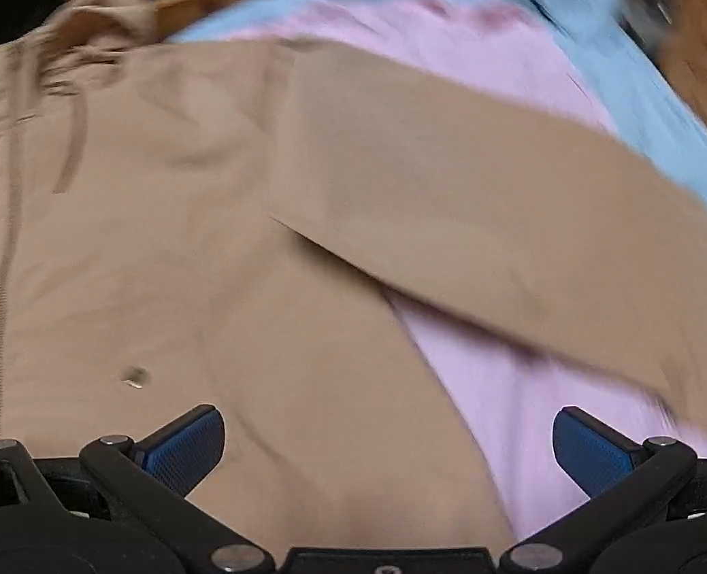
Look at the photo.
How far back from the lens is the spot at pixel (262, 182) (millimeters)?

Approx. 332 mm

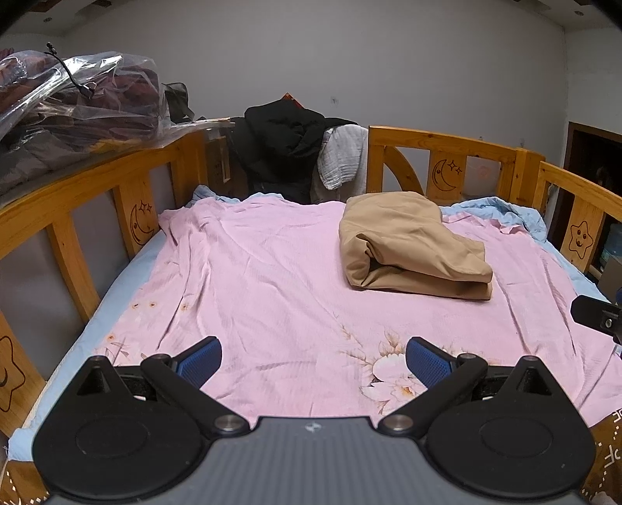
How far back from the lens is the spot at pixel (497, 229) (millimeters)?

Approx. 712 mm

